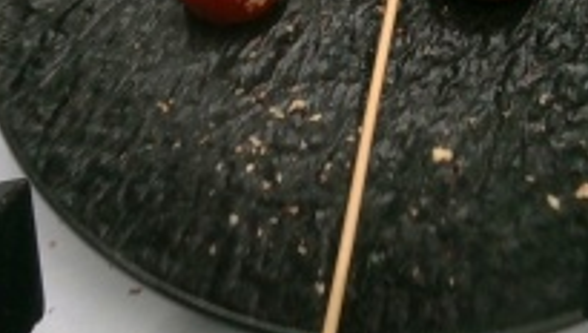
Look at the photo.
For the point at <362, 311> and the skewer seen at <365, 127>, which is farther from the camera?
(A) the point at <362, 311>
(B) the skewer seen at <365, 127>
B
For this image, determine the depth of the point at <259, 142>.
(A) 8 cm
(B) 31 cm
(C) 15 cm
C
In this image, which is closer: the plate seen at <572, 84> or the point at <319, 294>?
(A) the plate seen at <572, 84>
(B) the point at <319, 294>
B
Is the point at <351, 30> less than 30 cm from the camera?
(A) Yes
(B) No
A
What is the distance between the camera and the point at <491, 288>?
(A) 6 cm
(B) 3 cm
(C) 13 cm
C
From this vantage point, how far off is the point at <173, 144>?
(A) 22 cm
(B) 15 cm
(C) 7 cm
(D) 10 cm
B
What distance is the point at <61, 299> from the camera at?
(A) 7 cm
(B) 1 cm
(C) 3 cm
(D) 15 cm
D
